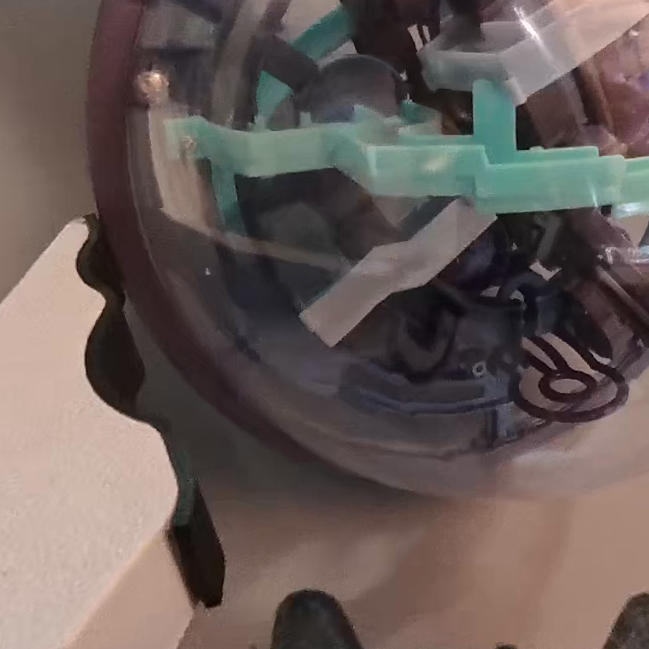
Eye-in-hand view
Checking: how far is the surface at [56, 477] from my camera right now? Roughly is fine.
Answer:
Around 3 inches.
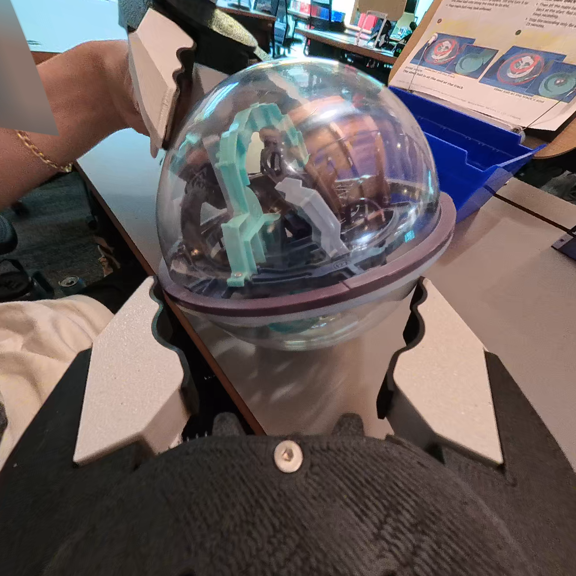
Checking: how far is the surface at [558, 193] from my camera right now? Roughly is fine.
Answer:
Around 90 inches.
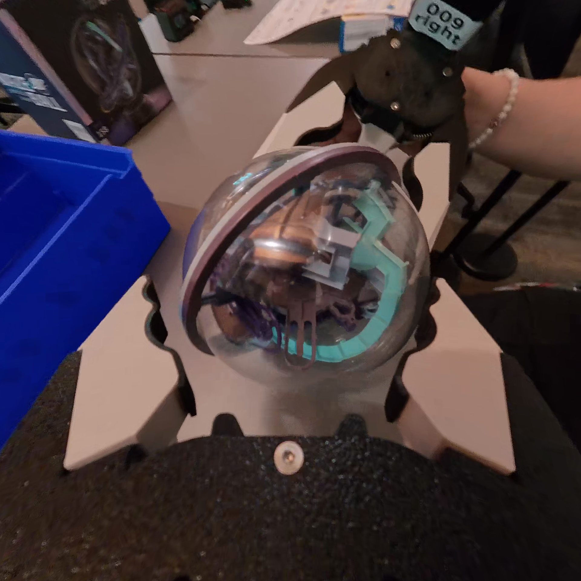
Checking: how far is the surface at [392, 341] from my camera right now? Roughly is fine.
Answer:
Around 5 inches.
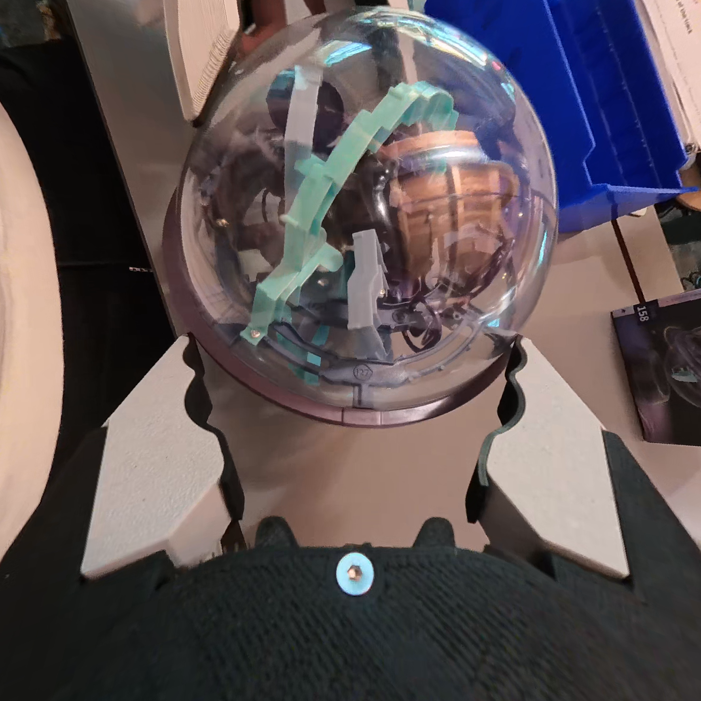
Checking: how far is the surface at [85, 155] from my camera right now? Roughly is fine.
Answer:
Around 9 inches.
